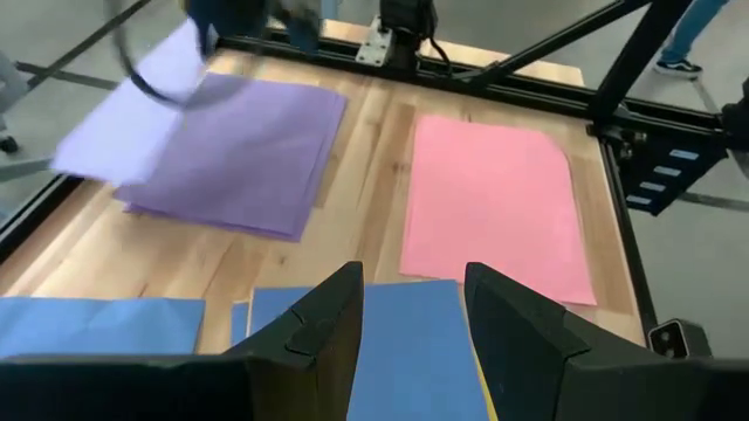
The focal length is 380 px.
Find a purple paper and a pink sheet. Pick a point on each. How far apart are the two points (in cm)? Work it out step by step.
Purple paper: pixel (235, 179), depth ≈ 52.1 cm
Pink sheet: pixel (493, 208), depth ≈ 52.7 cm
Offset in the image plane ≈ 35.8 cm
Depth offset = 52.7 - 52.1 = 0.6 cm
Total distance = √(offset in the image plane² + depth offset²) = √(35.8² + 0.6²) = 35.8 cm
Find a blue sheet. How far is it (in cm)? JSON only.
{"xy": [61, 326], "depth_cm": 38.3}
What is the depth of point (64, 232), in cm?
45.0
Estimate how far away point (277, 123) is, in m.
0.598
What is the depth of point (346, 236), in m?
0.480
